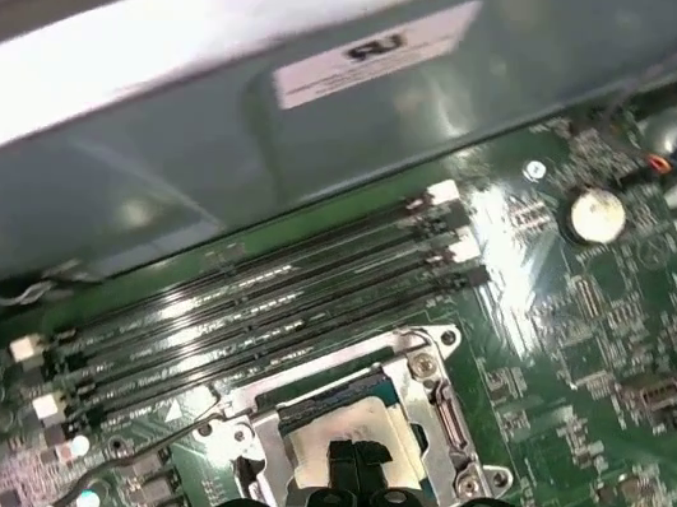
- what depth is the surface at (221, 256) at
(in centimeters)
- roughly 18.1 cm
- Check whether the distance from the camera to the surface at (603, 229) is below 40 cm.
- yes
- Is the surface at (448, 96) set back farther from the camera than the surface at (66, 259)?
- no
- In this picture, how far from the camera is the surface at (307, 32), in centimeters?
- roughly 6.3 cm
